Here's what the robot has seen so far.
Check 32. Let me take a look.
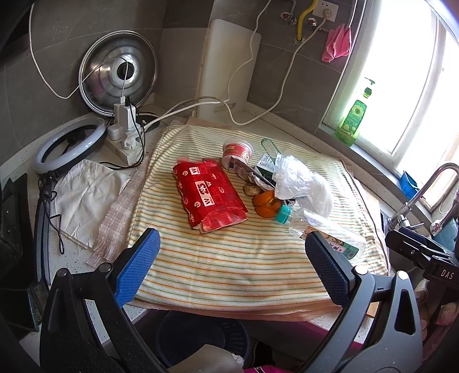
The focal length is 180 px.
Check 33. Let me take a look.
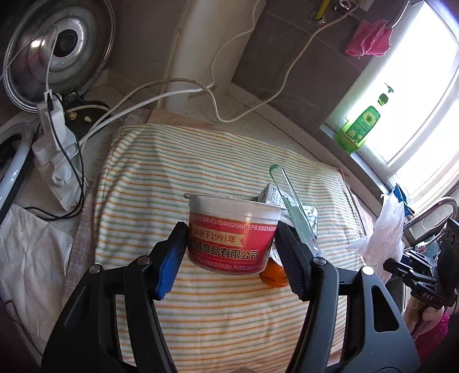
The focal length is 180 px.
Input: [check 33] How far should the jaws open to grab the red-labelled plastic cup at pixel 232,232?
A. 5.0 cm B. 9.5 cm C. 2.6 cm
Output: A
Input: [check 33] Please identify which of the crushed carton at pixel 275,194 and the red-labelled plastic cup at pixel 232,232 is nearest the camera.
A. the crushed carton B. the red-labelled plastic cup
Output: B
